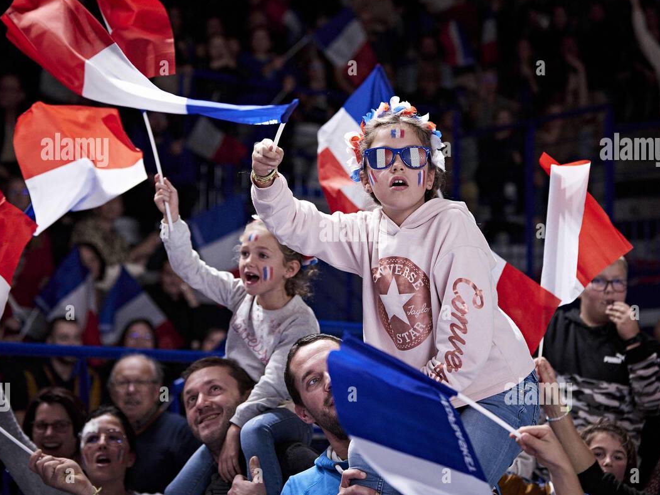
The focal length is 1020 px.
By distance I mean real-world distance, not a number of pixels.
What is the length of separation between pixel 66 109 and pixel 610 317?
2.50 meters

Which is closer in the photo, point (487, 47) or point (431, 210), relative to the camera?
point (431, 210)

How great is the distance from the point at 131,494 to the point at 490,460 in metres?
1.82

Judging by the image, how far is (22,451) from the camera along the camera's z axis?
4.00 metres

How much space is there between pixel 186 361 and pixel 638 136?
15.8 ft

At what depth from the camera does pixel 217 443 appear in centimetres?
399

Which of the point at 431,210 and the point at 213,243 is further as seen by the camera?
the point at 213,243

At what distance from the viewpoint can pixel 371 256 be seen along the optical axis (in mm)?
3240

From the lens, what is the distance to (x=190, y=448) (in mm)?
4531

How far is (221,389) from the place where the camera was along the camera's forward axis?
4008 millimetres

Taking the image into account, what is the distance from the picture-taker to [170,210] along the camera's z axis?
163 inches

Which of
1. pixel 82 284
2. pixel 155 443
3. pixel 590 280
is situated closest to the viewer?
pixel 590 280

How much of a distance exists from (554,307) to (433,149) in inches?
31.2

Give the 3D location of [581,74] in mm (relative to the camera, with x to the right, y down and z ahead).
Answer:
(2100, -1439, 8467)

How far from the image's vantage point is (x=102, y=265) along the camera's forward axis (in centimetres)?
674

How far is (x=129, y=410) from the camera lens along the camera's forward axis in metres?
4.76

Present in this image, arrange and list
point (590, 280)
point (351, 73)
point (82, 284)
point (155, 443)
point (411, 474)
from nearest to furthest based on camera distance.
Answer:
point (411, 474)
point (590, 280)
point (155, 443)
point (82, 284)
point (351, 73)

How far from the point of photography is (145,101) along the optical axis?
12.1ft

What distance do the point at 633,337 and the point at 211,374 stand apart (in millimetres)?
1813

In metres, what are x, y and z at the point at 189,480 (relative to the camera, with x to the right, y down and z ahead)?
(-0.55, 0.91, 3.99)

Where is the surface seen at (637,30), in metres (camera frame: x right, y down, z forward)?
(2.43, -1.72, 8.03)

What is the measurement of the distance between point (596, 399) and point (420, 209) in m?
1.69
